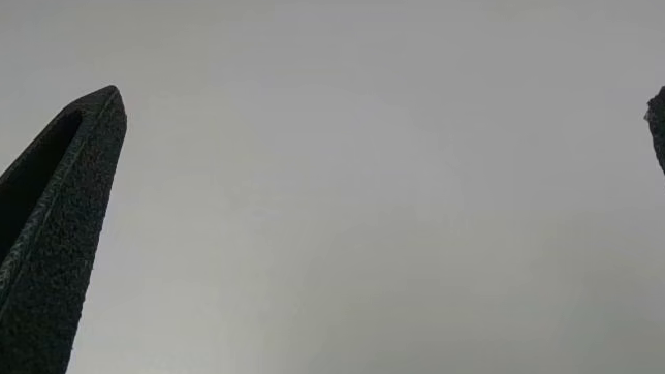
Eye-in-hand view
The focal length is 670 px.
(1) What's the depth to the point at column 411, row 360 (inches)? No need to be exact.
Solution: Estimated at 9 inches.
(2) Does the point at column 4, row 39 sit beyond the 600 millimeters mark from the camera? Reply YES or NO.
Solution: NO.
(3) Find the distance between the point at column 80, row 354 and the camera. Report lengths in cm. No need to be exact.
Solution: I'd estimate 24 centimeters.
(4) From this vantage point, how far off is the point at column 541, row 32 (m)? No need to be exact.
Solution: Estimated at 0.36 meters.
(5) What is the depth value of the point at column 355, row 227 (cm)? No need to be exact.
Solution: Around 28 centimeters.
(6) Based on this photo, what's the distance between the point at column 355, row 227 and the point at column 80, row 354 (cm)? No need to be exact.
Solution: About 11 centimeters, straight-line.
